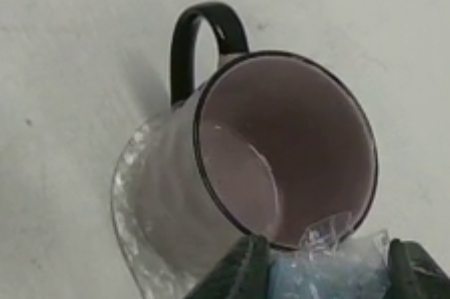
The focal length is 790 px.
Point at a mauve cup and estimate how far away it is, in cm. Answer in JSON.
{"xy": [262, 151], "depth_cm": 41.0}
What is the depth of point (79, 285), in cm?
35.8
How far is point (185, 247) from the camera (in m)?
0.349
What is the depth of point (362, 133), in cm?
35.6
